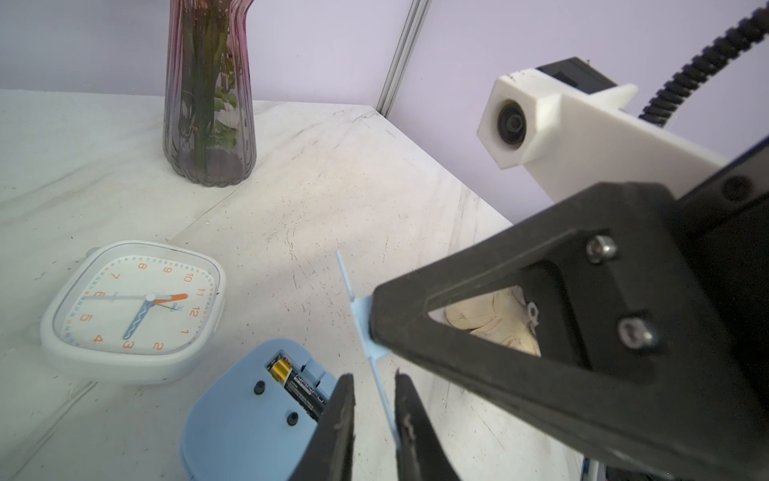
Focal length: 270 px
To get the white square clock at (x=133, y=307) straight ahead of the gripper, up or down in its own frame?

Down.

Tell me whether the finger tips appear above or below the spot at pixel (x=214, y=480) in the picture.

Above.

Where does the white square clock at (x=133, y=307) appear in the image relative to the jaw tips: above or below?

Above.

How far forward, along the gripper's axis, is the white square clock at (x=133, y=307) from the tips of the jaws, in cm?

8.8 cm.

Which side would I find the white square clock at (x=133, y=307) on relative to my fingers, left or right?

Left.

